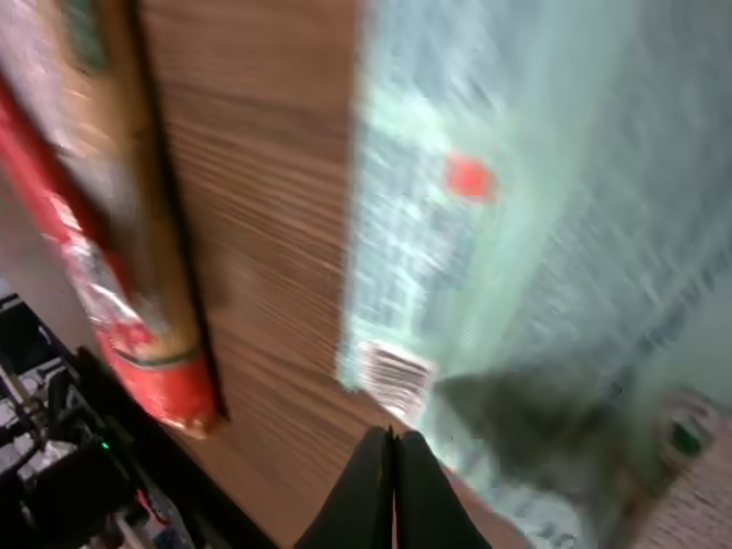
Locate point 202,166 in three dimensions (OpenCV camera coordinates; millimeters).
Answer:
(-55, -36, 170)

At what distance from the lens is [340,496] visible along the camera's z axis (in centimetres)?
6.7

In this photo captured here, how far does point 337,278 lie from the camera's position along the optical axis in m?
0.141

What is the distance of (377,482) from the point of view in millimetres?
71

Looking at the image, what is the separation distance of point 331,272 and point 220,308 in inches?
3.52

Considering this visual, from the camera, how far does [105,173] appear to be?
171 millimetres

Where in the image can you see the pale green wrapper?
(571, 199)

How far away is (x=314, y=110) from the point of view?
11.7cm

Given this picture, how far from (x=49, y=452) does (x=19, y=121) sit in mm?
348

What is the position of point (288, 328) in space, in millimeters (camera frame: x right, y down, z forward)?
(-27, 19, 176)

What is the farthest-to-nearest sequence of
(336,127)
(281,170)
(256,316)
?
1. (256,316)
2. (281,170)
3. (336,127)

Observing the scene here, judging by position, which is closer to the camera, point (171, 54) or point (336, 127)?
point (336, 127)

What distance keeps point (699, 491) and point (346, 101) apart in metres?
0.104

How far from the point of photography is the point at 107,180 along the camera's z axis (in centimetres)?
17.2

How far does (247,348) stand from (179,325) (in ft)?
0.104

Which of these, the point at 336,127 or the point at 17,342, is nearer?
the point at 336,127

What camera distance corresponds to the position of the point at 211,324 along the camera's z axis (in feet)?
0.751

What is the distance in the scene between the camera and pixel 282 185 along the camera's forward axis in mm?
140
